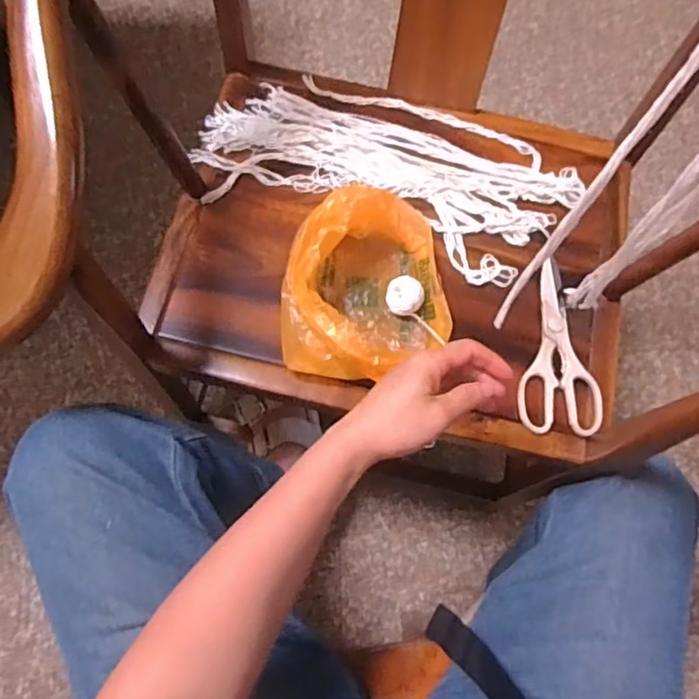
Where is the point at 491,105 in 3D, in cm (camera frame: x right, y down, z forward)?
(31.2, -53.6, 134.9)

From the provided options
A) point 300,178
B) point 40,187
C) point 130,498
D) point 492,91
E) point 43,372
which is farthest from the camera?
point 492,91

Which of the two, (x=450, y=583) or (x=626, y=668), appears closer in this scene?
(x=626, y=668)

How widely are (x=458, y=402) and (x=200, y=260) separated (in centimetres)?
38.2

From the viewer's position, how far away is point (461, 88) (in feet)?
2.44

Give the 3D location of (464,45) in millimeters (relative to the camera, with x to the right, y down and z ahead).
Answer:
(132, -349, 706)

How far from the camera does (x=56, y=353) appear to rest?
1124 mm

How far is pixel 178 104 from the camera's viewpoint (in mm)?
1348

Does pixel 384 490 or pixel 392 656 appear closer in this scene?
pixel 392 656

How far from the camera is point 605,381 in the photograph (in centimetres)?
66.1

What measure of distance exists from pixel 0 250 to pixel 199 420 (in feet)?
1.70

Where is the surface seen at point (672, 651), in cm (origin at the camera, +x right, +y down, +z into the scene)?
(27.7, 25.9, 52.7)

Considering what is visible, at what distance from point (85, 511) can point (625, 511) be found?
1.601ft

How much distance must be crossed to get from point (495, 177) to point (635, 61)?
0.91 m

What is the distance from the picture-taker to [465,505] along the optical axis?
3.435 feet

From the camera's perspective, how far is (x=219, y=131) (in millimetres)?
741

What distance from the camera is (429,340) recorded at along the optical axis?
0.65 metres

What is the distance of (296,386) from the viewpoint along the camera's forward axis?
643 millimetres

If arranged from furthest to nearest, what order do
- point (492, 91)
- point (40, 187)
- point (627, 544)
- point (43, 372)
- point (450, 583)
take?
point (492, 91), point (43, 372), point (450, 583), point (627, 544), point (40, 187)

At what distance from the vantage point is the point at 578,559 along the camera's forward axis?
1.881 ft

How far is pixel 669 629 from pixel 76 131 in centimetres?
62.4

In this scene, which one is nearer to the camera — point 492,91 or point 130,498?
point 130,498

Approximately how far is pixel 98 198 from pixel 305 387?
796 millimetres
